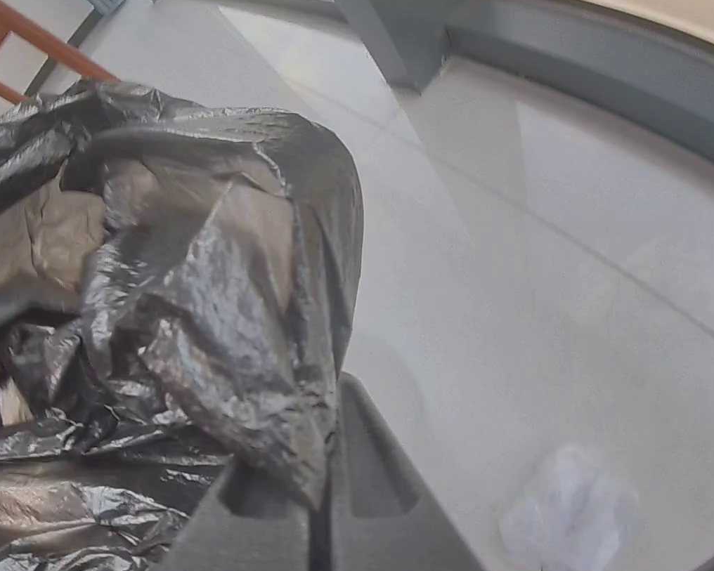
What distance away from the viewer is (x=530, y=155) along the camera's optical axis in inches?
13.35

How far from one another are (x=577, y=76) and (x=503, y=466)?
36.3 cm

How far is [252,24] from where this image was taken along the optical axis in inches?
25.17

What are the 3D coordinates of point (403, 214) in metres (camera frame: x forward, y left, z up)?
(0.390, -0.050, 0.075)

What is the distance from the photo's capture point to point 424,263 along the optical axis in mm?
369

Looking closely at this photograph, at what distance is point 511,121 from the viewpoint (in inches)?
13.90

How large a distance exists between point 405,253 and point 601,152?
8.82 inches

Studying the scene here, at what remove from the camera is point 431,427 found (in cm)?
33.3

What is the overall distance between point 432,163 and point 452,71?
13.5 centimetres

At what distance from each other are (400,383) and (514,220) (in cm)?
18.9

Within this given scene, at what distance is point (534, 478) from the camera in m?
0.285

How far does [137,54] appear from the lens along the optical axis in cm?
94.1

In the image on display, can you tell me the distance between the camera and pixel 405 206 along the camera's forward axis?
0.391 m

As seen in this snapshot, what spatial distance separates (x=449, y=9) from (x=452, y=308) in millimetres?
334

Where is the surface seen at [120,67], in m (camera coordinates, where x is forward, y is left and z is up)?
(0.989, 0.865, 0.748)

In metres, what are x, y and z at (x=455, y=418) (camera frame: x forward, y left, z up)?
(0.326, -0.088, -0.120)

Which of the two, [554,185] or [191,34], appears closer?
[554,185]

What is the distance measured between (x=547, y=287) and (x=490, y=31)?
0.892ft

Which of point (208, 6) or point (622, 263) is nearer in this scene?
point (622, 263)

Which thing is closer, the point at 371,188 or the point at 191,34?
the point at 371,188

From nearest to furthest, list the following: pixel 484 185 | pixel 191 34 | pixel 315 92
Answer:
1. pixel 484 185
2. pixel 315 92
3. pixel 191 34

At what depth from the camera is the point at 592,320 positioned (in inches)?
11.43

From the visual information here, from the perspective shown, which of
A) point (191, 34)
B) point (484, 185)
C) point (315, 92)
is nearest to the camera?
point (484, 185)
